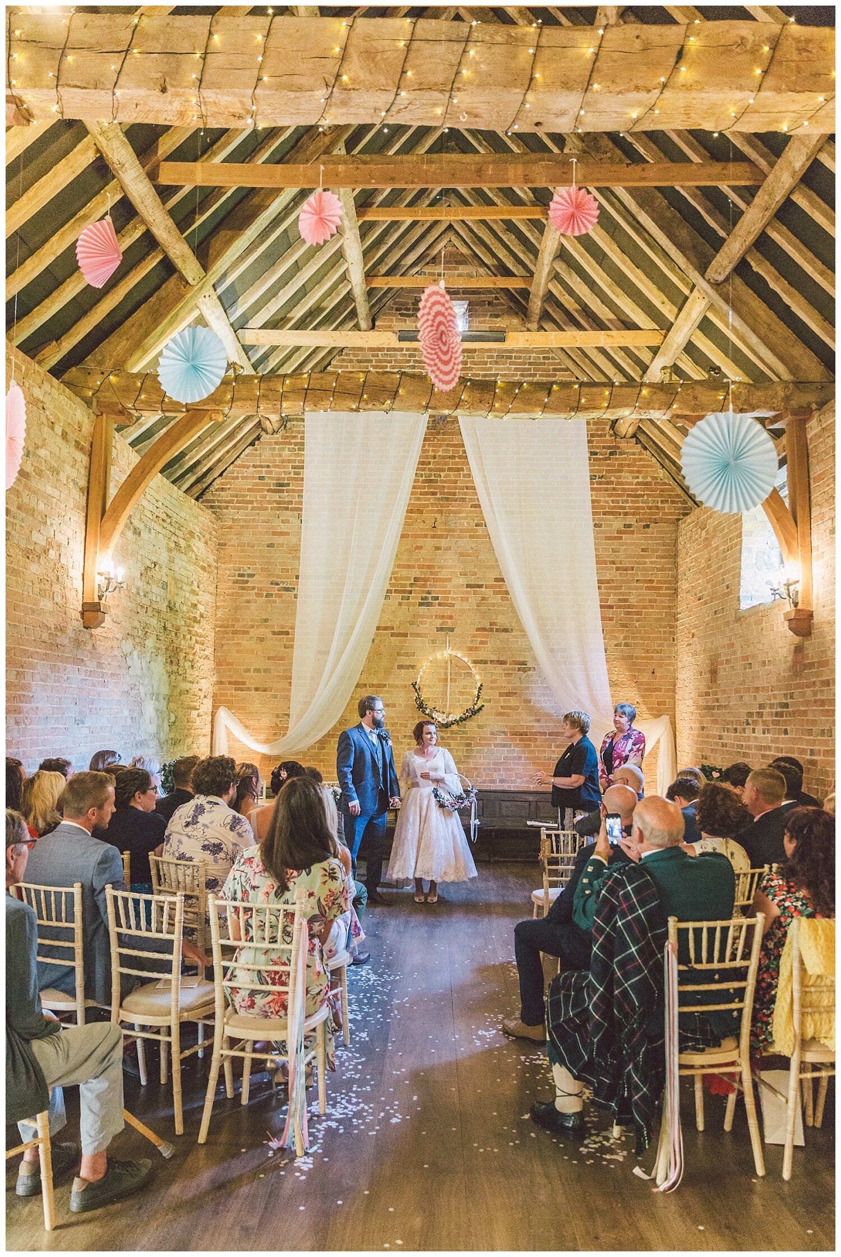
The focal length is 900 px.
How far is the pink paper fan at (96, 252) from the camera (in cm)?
398.6
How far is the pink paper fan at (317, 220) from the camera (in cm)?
382.4
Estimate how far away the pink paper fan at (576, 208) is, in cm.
415.6
